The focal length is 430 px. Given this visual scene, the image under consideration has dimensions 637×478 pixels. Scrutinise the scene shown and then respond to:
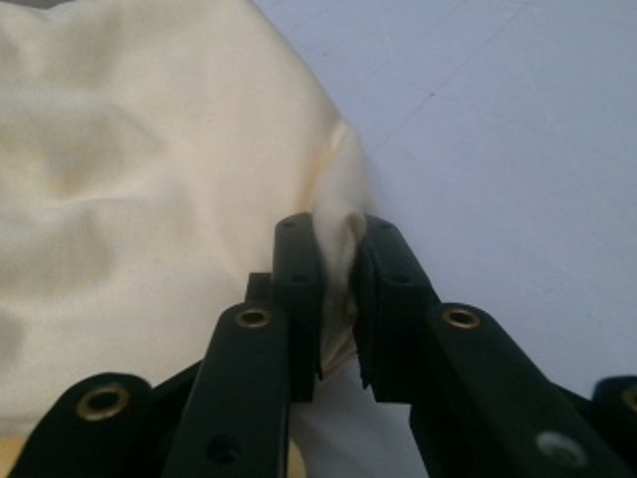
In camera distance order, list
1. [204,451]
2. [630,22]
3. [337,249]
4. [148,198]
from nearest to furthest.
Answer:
1. [204,451]
2. [337,249]
3. [148,198]
4. [630,22]

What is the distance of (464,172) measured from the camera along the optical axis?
0.161 meters

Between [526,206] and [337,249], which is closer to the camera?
[337,249]

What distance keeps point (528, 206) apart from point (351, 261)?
0.088m

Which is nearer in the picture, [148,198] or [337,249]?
[337,249]

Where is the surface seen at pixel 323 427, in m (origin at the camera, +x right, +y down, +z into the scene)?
(0.001, 0.046, 0.106)

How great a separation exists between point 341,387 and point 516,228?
0.081 m

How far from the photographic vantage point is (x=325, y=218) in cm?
9.6

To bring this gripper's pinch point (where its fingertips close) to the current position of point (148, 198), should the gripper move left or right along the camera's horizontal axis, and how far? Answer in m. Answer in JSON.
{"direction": "left", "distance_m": 0.065}

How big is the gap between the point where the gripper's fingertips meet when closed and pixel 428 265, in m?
0.038

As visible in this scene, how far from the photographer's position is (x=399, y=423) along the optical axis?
10.6 cm

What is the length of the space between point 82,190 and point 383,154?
0.378ft

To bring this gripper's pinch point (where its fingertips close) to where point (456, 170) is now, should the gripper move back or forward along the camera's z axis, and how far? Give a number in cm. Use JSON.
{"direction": "forward", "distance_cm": 4.9}

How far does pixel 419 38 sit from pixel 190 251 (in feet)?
0.537

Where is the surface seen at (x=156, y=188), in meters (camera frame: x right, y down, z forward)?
(-0.060, -0.019, 0.158)

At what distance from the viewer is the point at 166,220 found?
14.8cm

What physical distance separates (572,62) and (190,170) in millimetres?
180

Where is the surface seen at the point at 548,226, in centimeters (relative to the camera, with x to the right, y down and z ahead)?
(7.5, -0.4, 14.4)

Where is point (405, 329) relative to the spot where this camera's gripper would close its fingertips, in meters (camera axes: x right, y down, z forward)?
(0.012, 0.009, -0.036)

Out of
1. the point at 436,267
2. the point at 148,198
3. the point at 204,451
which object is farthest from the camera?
the point at 148,198

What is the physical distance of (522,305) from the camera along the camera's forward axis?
126 millimetres

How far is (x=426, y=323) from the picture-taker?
70 millimetres

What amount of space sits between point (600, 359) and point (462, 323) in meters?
0.070

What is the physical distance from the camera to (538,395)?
54 mm

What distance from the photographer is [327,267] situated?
0.089 m

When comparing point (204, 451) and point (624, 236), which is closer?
point (204, 451)

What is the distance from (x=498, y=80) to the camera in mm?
197
